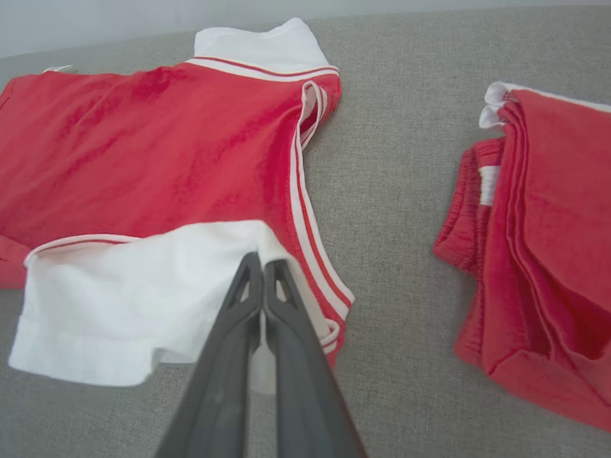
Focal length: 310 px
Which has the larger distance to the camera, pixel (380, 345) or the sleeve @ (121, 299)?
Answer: pixel (380, 345)
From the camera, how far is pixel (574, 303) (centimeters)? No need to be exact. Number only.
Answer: 13
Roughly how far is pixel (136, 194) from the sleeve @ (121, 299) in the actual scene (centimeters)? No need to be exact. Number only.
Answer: 13
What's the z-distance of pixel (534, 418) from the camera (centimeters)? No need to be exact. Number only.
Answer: 16
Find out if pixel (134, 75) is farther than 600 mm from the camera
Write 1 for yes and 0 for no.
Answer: 0
